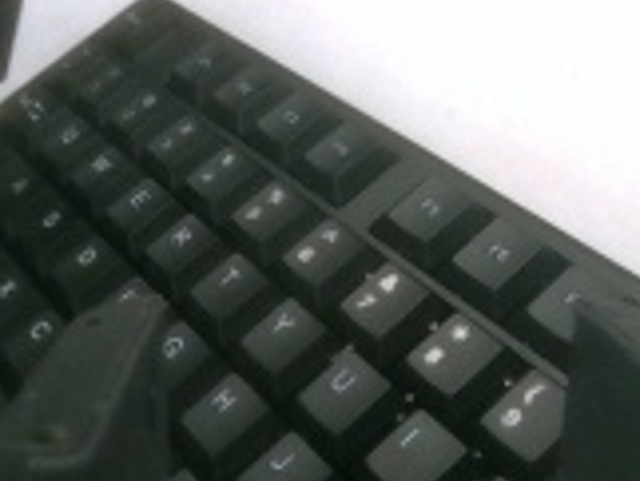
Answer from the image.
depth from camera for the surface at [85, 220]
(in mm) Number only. 209
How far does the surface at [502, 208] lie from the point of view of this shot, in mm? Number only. 180
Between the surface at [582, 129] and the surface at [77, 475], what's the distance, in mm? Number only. 180
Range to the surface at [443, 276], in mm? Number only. 174
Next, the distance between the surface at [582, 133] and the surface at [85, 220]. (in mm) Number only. 124
